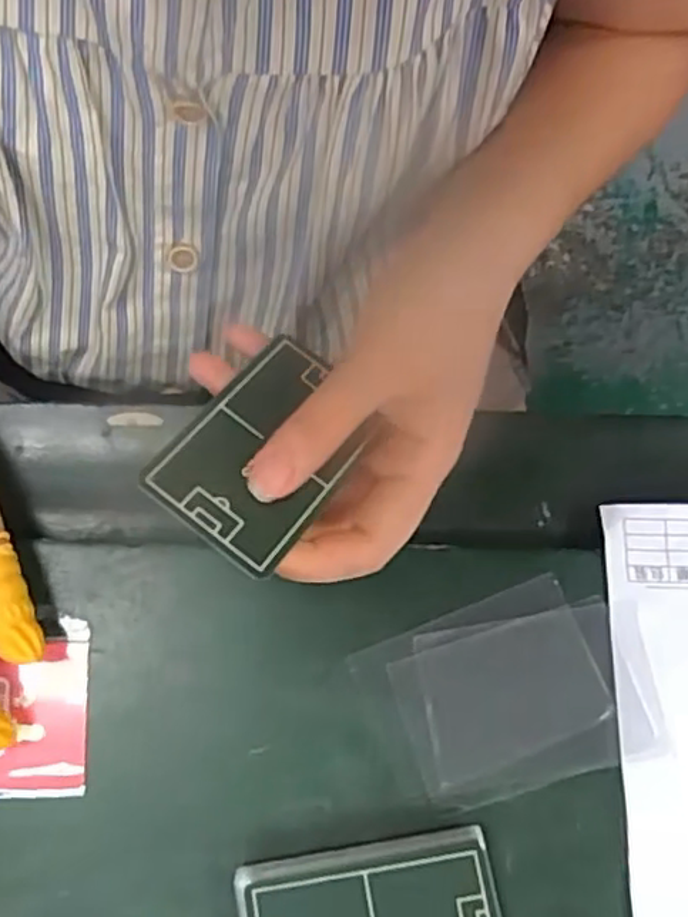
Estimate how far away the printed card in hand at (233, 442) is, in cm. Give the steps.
Opposite edges: (328, 367), (192, 529)
True size ~ 7.2 cm
Apparent size = sqrt((328 - 192)**2 + (529 - 367)**2) = 212 px
Focal length ~ 800 px
Distance = focal length * true size / apparent size = 800 * 7.2 / 212 = 27.2 cm
